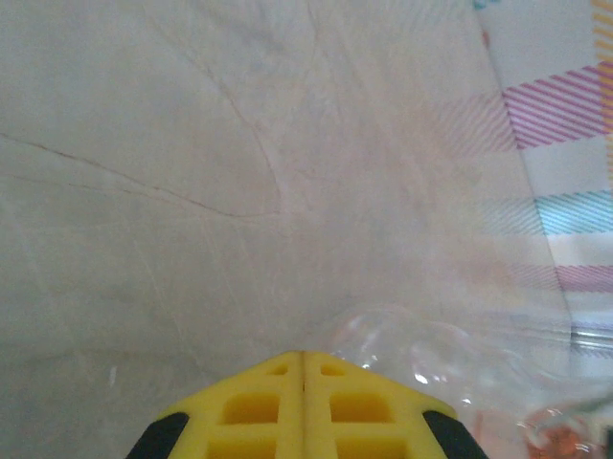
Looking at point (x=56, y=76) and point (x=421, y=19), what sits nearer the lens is point (x=56, y=76).
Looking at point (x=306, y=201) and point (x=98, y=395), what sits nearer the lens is point (x=98, y=395).
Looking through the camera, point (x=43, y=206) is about 8.3 centimeters away.
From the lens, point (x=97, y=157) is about 9.1 centimeters away.
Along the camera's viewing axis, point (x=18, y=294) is 7.9 centimeters out.
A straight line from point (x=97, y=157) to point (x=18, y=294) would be 3.5 centimeters long.
